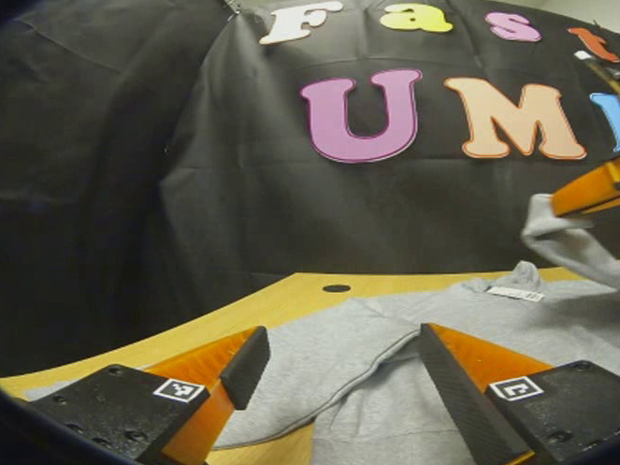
Input: Checking: how far is the spot at (204, 78) from my camera right now? I need it in mm.
Output: 691 millimetres
Input: The spot at (122, 292) or the spot at (148, 227), farther from camera?
Output: the spot at (148, 227)
Input: camera to the spot at (118, 211) distance pls
I need it in mm.
Output: 549 millimetres
Input: distance from camera to the spot at (377, 378)? I need it in mm.
Output: 191 millimetres
Input: Distance from camera: which is greater, the spot at (457, 112) or the spot at (169, 254)?
Output: the spot at (169, 254)
Input: Find the real distance, not the image one, between the spot at (118, 211) and the spot at (169, 254). I need it in mm.
Output: 204 millimetres
